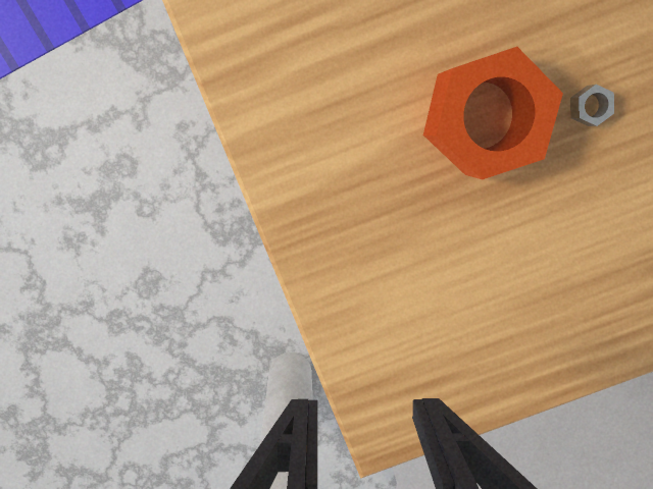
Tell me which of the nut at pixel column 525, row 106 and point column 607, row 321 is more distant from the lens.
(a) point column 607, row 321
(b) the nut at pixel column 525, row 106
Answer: a
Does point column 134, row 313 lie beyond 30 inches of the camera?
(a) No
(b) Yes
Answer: b
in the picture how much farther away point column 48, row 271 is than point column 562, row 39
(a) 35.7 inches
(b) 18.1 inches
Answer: a
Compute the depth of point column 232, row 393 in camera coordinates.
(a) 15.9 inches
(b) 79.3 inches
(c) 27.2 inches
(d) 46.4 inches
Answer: d
